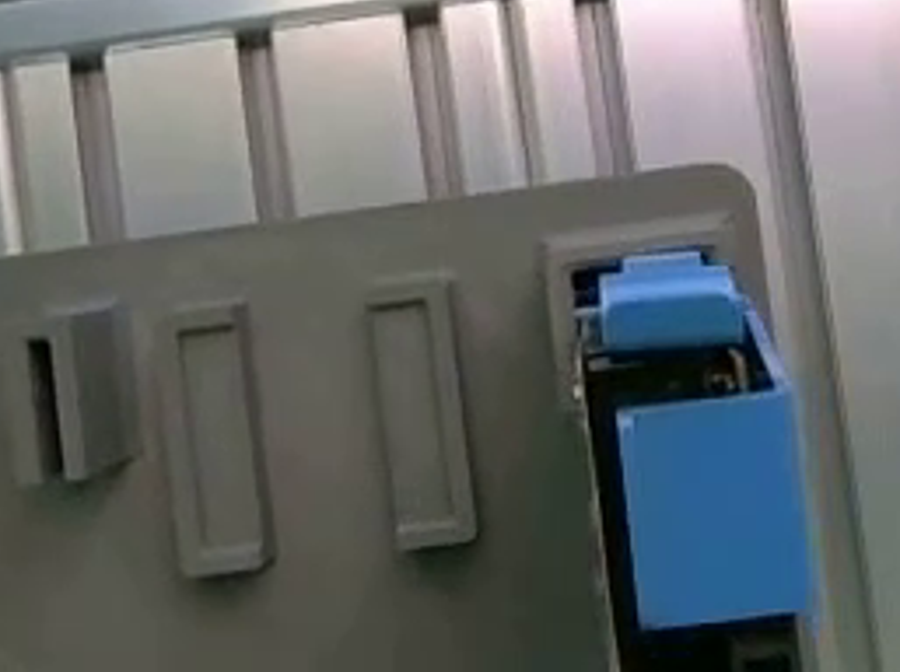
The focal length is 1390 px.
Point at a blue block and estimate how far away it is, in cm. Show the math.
Location: (709, 463)
Edge pixels: (626, 480), (800, 460)
Size in pixels = sqrt((800 - 626)^2 + (480 - 460)^2) = 175 px
True size ≈ 2.1 cm
Depth = focal length * true size / size in pixels = 1390 * 2.1 / 175 = 16.7 cm
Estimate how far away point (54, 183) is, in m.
0.32
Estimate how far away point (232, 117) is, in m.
0.32
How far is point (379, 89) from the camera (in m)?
0.32
